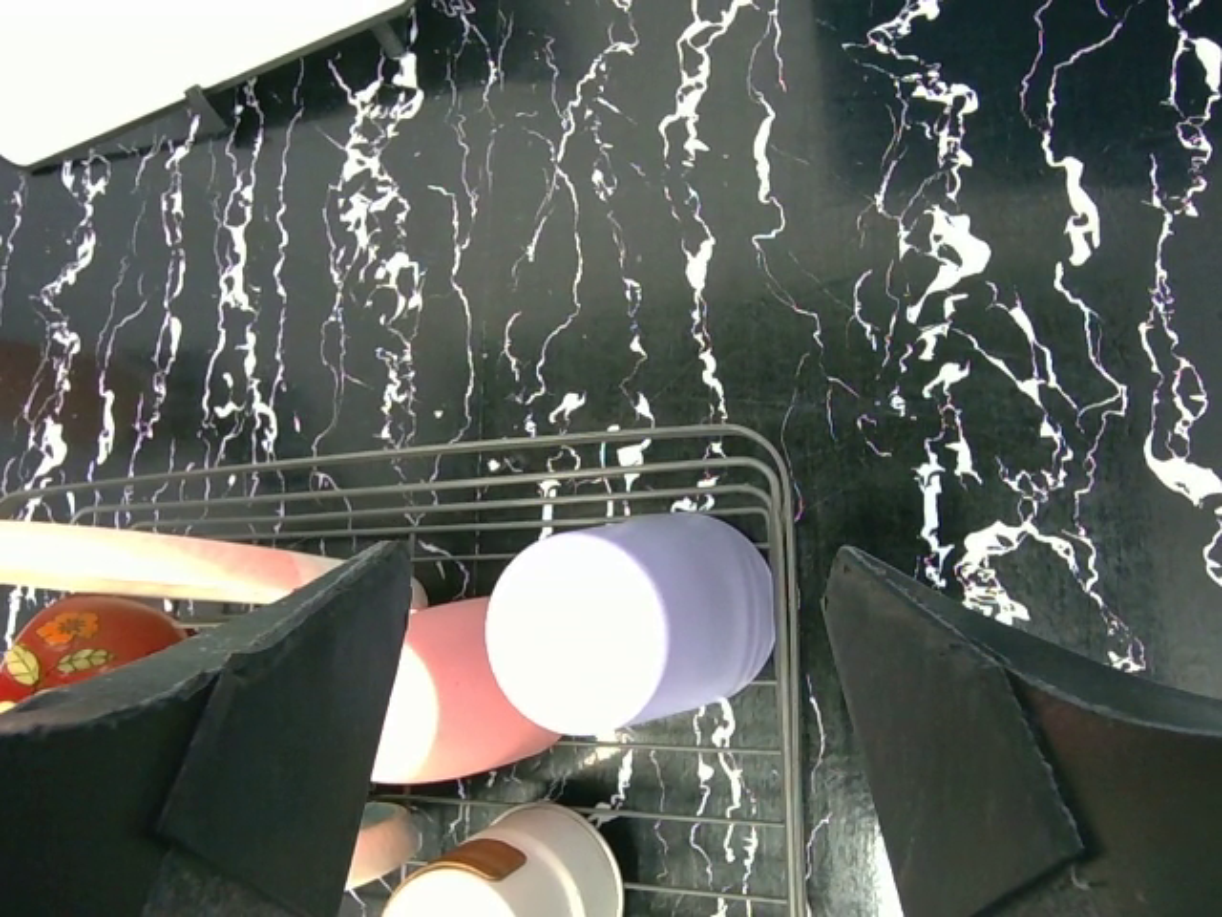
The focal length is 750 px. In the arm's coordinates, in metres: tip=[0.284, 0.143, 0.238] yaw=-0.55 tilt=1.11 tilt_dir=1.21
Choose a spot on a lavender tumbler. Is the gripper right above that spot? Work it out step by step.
Lavender tumbler: pixel (631, 619)
Spot straight below the gripper: (742, 590)
Error right in the picture ≈ -0.019 m
Error up in the picture ≈ -0.011 m
Picture right, in the arm's axes = (cos(yaw), sin(yaw)) = (cos(-0.55), sin(-0.55)) = (0.853, -0.523)
Picture up, in the arm's axes = (-sin(yaw), cos(yaw)) = (0.523, 0.853)
Move = error right × picture right + error up × picture up = -0.019 × (0.853, -0.523) + (-0.011) × (0.523, 0.853) = (-0.022, 0.001) m
New position = tip + move = (0.284, 0.143) + (-0.022, 0.001) = (0.262, 0.144) m
Length of the move = √((-0.022)² + 0.001²) = 0.022 m
Lined up (within 0.02 m)? 0.022 ≥ 0.02, so no
